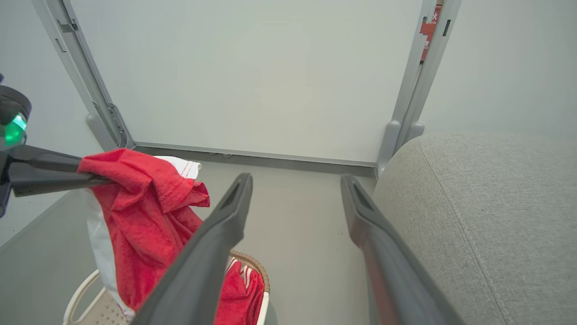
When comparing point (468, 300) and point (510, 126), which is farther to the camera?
point (510, 126)

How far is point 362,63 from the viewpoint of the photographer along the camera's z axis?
57.6 centimetres

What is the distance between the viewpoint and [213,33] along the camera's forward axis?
23.15 inches

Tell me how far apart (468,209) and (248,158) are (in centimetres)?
74.8

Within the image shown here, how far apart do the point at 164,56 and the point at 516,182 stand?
0.83m

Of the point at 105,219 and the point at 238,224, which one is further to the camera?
the point at 105,219

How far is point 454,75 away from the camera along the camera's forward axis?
1.820 ft

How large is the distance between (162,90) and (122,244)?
630 millimetres

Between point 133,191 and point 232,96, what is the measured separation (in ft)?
1.73

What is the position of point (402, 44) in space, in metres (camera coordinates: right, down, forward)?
(0.280, -0.291, 0.536)

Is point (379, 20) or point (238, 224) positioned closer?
point (238, 224)

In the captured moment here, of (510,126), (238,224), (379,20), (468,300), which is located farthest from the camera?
(510,126)

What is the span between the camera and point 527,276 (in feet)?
0.59

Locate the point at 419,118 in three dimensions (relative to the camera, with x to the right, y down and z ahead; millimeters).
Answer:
(376, -127, 633)

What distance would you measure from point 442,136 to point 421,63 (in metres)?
0.28

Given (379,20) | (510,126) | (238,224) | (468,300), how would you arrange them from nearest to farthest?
1. (238,224)
2. (468,300)
3. (379,20)
4. (510,126)

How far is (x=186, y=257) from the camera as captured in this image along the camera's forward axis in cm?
6.7

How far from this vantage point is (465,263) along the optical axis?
0.22 m

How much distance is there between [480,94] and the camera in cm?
56.8

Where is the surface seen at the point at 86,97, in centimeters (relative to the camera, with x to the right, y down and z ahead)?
(-61.5, -19.7, 64.6)

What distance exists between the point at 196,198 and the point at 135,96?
0.69 metres

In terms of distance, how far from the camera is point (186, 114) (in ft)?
2.46

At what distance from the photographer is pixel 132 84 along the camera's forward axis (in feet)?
2.35
